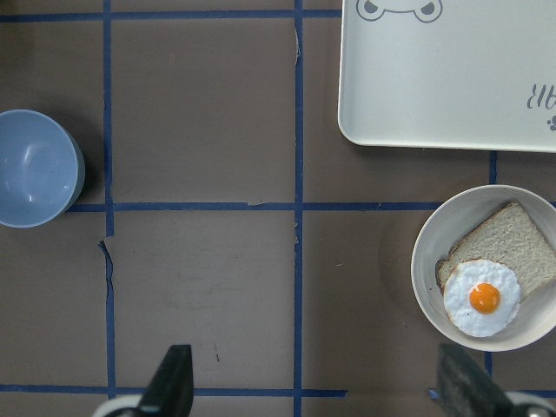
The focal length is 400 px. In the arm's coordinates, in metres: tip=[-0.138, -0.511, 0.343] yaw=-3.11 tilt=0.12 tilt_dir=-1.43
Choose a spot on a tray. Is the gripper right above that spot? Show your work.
Tray: at (439, 73)
Going straight down, the gripper lands at: (296, 258)
Error right in the picture ≈ 0.179 m
Error up in the picture ≈ 0.224 m
Picture right, in the arm's axes = (cos(yaw), sin(yaw)) = (cos(-3.11), sin(-3.11)) = (-1.000, -0.032)
Picture up, in the arm's axes = (-sin(yaw), cos(yaw)) = (0.032, -1.000)
Move = error right × picture right + error up × picture up = 0.179 × (-1.000, -0.032) + 0.224 × (0.032, -1.000) = (-0.172, -0.230) m
New position = tip + move = (-0.138, -0.511) + (-0.172, -0.230) = (-0.310, -0.741) m
Distance to move = √((-0.172)² + (-0.230)²) = 0.287 m
Lined up (within 0.02 m)? 0.287 ≥ 0.02, so no
